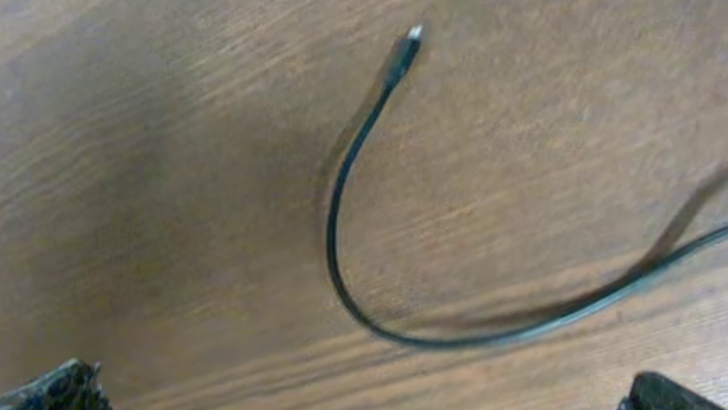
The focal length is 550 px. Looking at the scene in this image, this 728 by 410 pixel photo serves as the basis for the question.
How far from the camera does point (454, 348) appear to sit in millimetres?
253

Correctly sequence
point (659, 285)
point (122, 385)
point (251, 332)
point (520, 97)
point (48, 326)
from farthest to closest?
point (48, 326), point (122, 385), point (251, 332), point (520, 97), point (659, 285)

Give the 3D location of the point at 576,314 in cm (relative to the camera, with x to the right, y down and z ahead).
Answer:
(9.2, 4.7, 23.7)

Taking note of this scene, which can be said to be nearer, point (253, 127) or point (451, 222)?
point (451, 222)

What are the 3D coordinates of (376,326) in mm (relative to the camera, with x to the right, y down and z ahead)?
(6, 58, 266)

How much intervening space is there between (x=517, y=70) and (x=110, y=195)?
0.798ft

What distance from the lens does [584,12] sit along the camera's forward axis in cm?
25.1

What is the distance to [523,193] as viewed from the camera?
0.25 meters

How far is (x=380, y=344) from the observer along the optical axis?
10.41 inches

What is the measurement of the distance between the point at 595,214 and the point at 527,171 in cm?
3.4

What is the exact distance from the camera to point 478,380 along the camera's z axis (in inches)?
9.75

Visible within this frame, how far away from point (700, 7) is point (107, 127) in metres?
0.32

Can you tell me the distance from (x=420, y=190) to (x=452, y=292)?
51 millimetres

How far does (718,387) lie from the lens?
0.713 feet

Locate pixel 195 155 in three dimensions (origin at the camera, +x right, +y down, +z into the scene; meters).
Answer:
(-0.096, -0.029, 0.313)

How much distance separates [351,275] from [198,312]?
0.09m

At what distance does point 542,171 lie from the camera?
0.817 feet

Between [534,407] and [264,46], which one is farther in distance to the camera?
[264,46]

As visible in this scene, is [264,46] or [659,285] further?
[264,46]

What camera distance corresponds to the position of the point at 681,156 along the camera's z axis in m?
0.23

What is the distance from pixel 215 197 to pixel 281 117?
0.189ft

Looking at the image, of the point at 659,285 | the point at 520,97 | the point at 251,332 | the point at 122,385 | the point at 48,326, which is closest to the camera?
the point at 659,285

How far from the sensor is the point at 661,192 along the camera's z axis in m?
0.23
